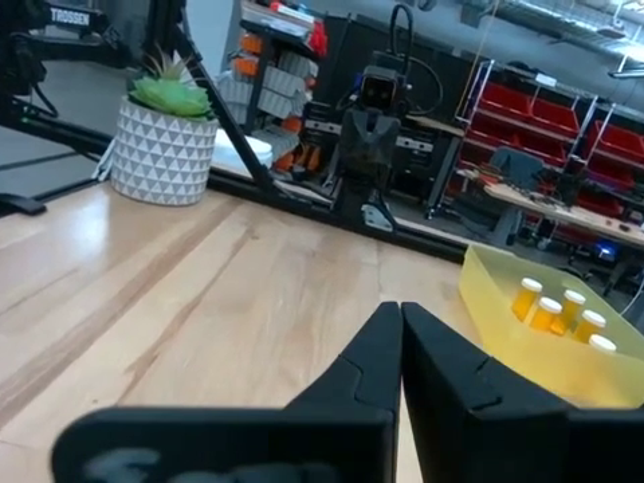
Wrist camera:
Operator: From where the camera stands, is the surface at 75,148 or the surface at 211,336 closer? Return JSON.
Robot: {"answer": "surface at 211,336"}
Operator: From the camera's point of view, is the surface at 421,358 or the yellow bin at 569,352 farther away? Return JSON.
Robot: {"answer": "yellow bin at 569,352"}
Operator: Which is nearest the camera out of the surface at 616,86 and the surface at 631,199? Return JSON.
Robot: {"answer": "surface at 631,199"}
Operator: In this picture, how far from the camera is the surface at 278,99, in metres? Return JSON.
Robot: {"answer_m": 2.83}
